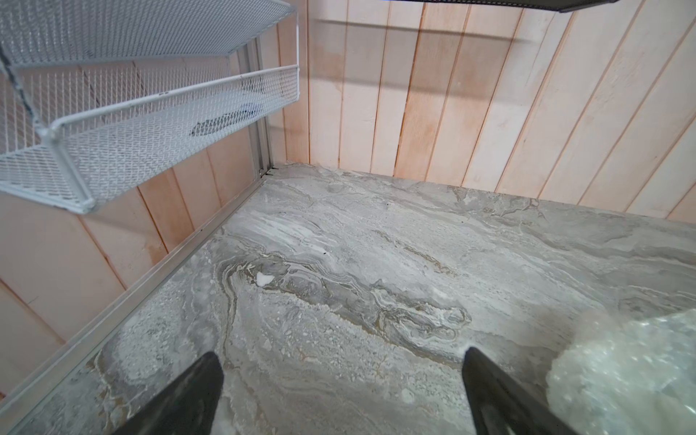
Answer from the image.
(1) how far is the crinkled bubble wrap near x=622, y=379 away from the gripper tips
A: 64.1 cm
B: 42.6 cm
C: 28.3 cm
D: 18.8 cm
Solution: D
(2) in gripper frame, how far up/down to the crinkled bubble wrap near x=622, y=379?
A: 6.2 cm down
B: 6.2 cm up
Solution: A
